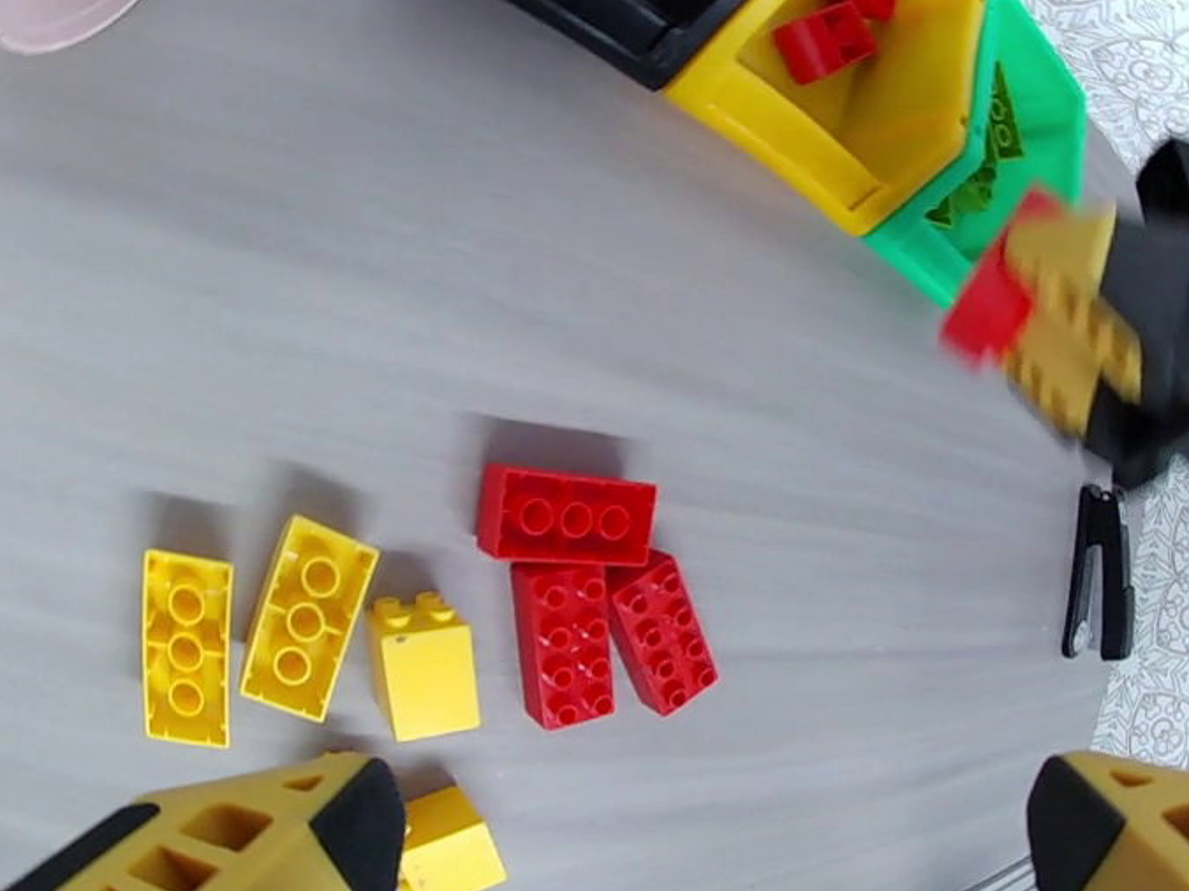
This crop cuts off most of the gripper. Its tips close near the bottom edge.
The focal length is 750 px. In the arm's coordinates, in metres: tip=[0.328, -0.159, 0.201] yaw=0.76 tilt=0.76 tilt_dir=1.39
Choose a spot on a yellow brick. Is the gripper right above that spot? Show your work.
Yellow brick: at (421, 641)
Where the gripper would land: (378, 584)
Error right in the image ≈ 0.011 m
Error up in the image ≈ -0.017 m
Image right, in the arm's axes = (cos(yaw), sin(yaw)) = (cos(0.76), sin(0.76)) = (0.725, 0.689)
Image up, in the arm's axes = (-sin(yaw), cos(yaw)) = (-0.689, 0.725)
Move = error right * image right + error up * image up = 0.011 * (0.725, 0.689) + (-0.017) * (-0.689, 0.725) = (0.020, -0.005) m
New position = tip + move = (0.328, -0.159) + (0.020, -0.005) = (0.348, -0.164) m
Distance to move = sqrt(0.020^2 + (-0.005)^2) = 0.021 m
Lined up (within 0.02 m)? 0.021 >= 0.02, so no
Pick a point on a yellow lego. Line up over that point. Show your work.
Yellow lego: at (319, 574)
Where the gripper would land: (378, 584)
Error right in the image ≈ -0.019 m
Error up in the image ≈ 0.004 m
Image right, in the arm's axes = (cos(yaw), sin(yaw)) = (cos(0.76), sin(0.76)) = (0.725, 0.689)
Image up, in the arm's axes = (-sin(yaw), cos(yaw)) = (-0.689, 0.725)
Move = error right * image right + error up * image up = -0.019 * (0.725, 0.689) + 0.004 * (-0.689, 0.725) = (-0.017, -0.010) m
New position = tip + move = (0.328, -0.159) + (-0.017, -0.010) = (0.311, -0.169) m
Distance to move = sqrt((-0.017)^2 + (-0.010)^2) = 0.01972 m
Already lined up (within 0.02 m)? 0.01972 < 0.02, so yes
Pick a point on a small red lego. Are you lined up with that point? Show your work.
Small red lego: at (657, 631)
Where the gripper would land: (378, 584)
Error right in the image ≈ 0.110 m
Error up in the image ≈ -0.030 m
Image right, in the arm's axes = (cos(yaw), sin(yaw)) = (cos(0.76), sin(0.76)) = (0.725, 0.689)
Image up, in the arm's axes = (-sin(yaw), cos(yaw)) = (-0.689, 0.725)
Move = error right * image right + error up * image up = 0.110 * (0.725, 0.689) + (-0.030) * (-0.689, 0.725) = (0.100, 0.054) m
New position = tip + move = (0.328, -0.159) + (0.100, 0.054) = (0.428, -0.105) m
Distance to move = sqrt(0.100^2 + 0.054^2) = 0.114 m
Lined up (within 0.02 m)? 0.114 >= 0.02, so no
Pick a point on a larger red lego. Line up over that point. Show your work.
Larger red lego: at (539, 516)
Where the gripper would land: (378, 584)
Error right in the image ≈ 0.060 m
Error up in the image ≈ 0.019 m
Image right, in the arm's axes = (cos(yaw), sin(yaw)) = (cos(0.76), sin(0.76)) = (0.725, 0.689)
Image up, in the arm's axes = (-sin(yaw), cos(yaw)) = (-0.689, 0.725)
Move = error right * image right + error up * image up = 0.060 * (0.725, 0.689) + 0.019 * (-0.689, 0.725) = (0.030, 0.055) m
New position = tip + move = (0.328, -0.159) + (0.030, 0.055) = (0.358, -0.104) m
Distance to move = sqrt(0.030^2 + 0.055^2) = 0.063 m
Already lined up (within 0.02 m)? 0.063 >= 0.02, so no
